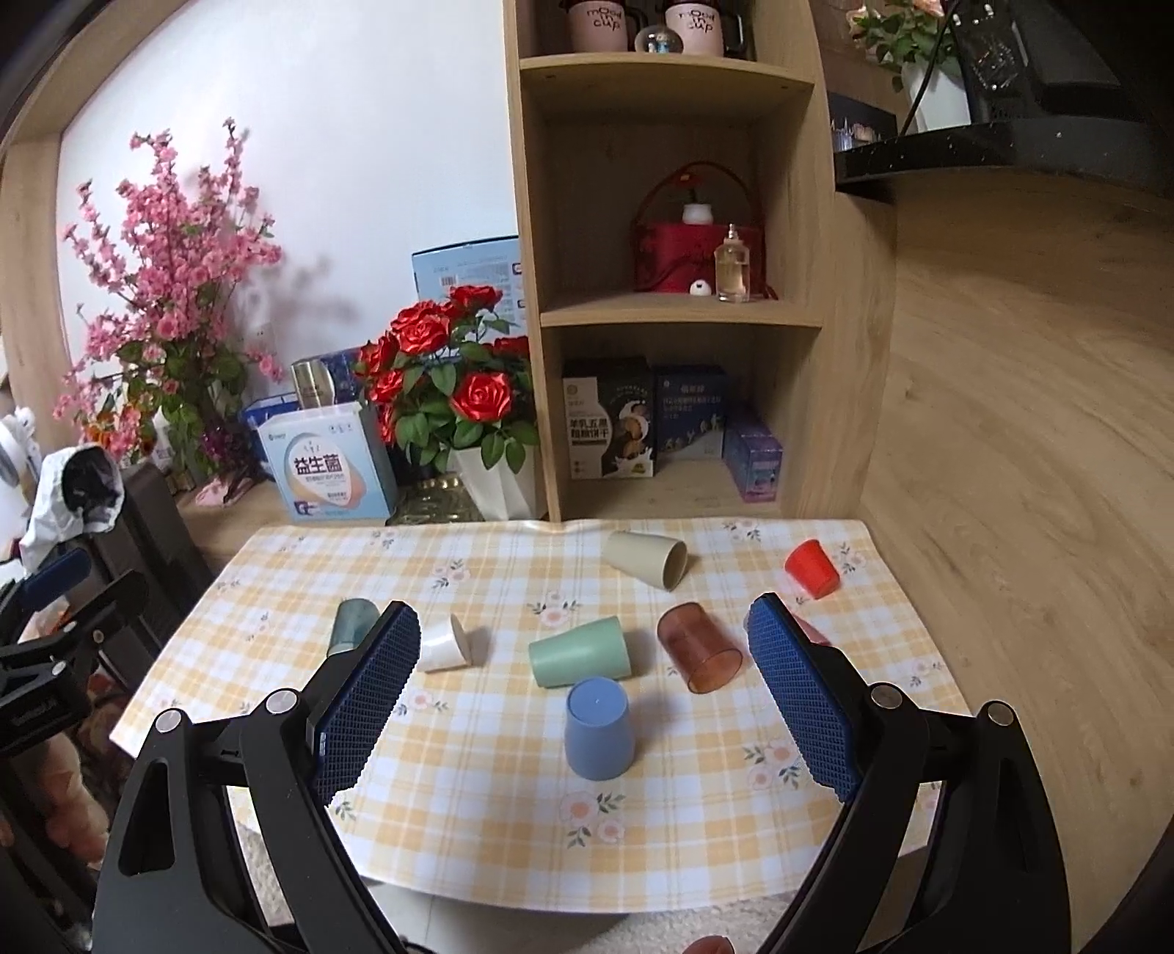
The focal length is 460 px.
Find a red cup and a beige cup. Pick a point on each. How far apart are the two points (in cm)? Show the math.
Red cup: at (808, 564), depth ≈ 56.2 cm
Beige cup: at (650, 558), depth ≈ 59.3 cm
Offset across the image ≈ 22.2 cm
Depth offset = 59.3 - 56.2 = 3.1 cm
Distance = √(offset across the image² + depth offset²) = √(22.2² + 3.1²) = 22.4 cm
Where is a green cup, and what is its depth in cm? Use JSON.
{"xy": [588, 650], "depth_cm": 46.2}
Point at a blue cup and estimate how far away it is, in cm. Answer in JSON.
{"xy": [601, 737], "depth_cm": 34.3}
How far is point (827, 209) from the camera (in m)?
0.475
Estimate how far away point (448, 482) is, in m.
0.972
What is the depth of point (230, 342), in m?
0.955
